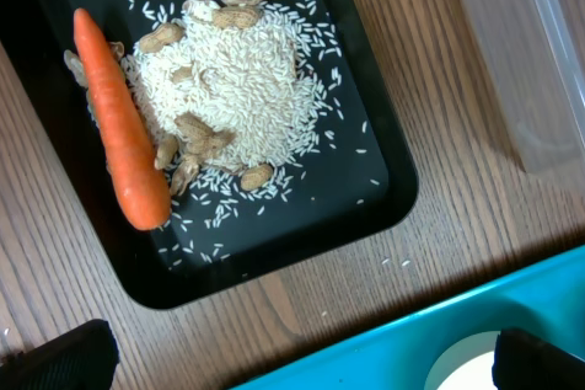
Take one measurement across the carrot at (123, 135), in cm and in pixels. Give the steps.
Physical size ≈ 13.6 cm
Edge pixels: (81, 8), (154, 228)
Size in pixels = √((154 − 81)² + (228 − 8)²) = 232 px
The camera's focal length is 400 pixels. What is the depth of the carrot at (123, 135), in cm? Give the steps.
Distance = focal length × physical size ÷ size in pixels = 400 × 13.6 ÷ 232 = 23.4 cm
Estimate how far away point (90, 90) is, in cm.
23.8
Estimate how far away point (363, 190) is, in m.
0.263
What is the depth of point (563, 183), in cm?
20.5
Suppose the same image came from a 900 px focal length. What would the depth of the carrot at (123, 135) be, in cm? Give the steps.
Distance = focal length × physical size ÷ size in pixels = 900 × 13.6 ÷ 232 = 52.8 cm
